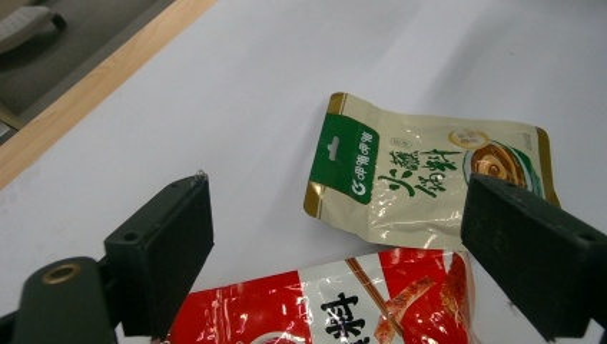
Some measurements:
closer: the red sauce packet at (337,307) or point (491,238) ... Point (491,238)
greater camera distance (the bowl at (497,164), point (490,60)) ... Point (490,60)
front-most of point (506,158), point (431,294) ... Point (431,294)
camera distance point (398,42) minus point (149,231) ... 9.9 in
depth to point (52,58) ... 53.9 in
